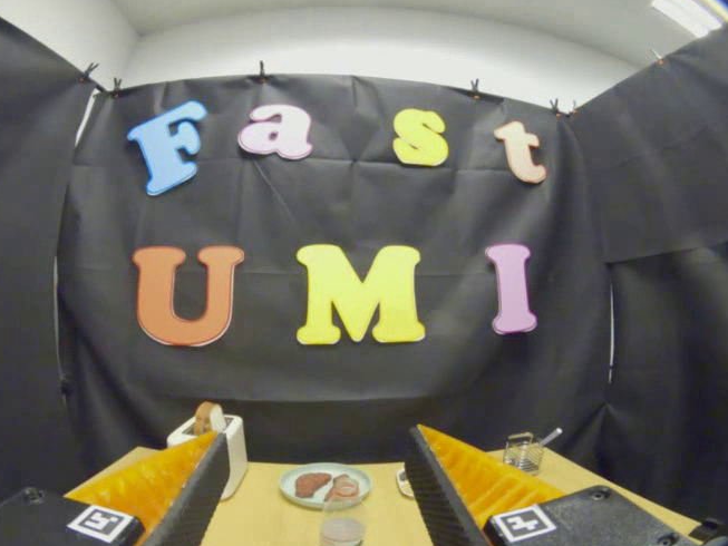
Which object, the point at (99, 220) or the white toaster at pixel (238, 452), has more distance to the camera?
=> The point at (99, 220).
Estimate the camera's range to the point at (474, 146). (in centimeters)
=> 108.2 cm.
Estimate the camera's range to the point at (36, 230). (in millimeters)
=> 670 mm.
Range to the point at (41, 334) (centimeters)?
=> 65.8 cm.
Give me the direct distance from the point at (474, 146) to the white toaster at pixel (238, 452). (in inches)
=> 48.0 in.
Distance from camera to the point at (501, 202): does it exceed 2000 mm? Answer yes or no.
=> No.
